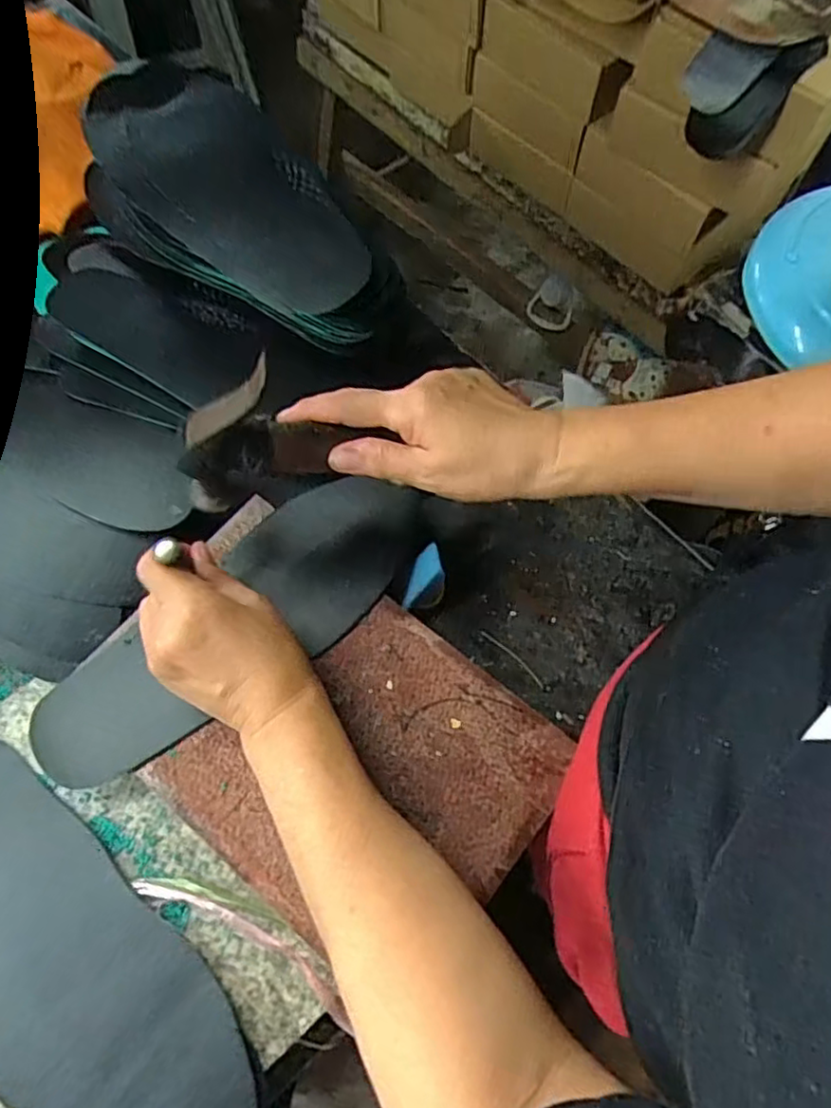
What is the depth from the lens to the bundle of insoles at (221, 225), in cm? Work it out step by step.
Edges: (99, 83), (362, 346)
Actual size parallel to the image plane ≈ 28.1 cm
Apparent size = sqrt((362 - 99)^2 + (346 - 83)^2) = 372 px
Focal length ≈ 650 px
Depth = focal length * actual size / apparent size = 650 * 28.1 / 372 = 49.1 cm
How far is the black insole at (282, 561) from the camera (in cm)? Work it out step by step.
Edges: (49, 774), (415, 491)
Actual size parallel to the image plane ≈ 30.6 cm
Apparent size = sqrt((415 - 49)^2 + (774 - 491)^2) = 463 px
Depth = focal length * actual size / apparent size = 650 * 30.6 / 463 = 43.0 cm
